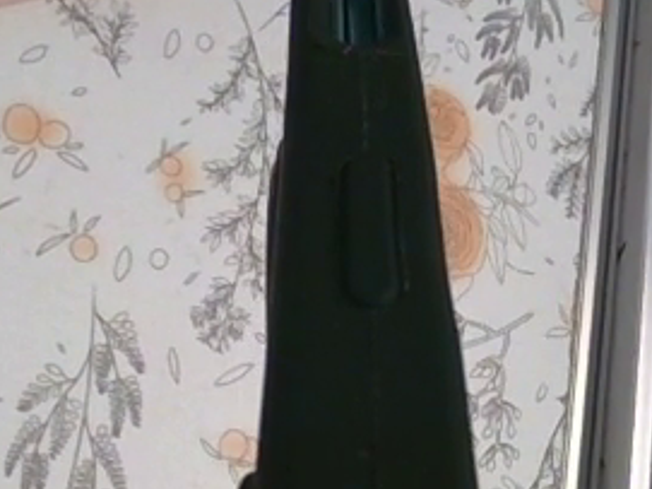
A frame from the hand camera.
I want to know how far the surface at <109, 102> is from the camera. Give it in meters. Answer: 0.330 meters
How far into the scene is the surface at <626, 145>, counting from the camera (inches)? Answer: 16.2 inches
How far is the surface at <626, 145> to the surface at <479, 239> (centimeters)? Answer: 8.5 centimeters
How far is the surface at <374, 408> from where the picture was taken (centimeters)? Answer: 7.2 centimeters
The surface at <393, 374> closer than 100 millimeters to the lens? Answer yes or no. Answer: yes
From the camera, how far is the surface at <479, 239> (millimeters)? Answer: 369 millimeters
